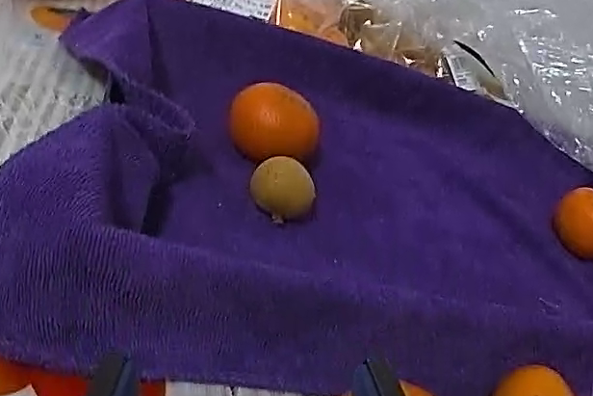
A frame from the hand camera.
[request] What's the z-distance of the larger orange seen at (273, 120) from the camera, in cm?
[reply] 25.6 cm
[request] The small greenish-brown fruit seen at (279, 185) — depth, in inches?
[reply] 9.3 in
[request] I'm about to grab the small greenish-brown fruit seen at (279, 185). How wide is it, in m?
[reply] 0.025 m
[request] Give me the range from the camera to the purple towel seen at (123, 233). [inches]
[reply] 6.2 in
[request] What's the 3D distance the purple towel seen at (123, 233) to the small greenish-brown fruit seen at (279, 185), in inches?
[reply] 3.7 in
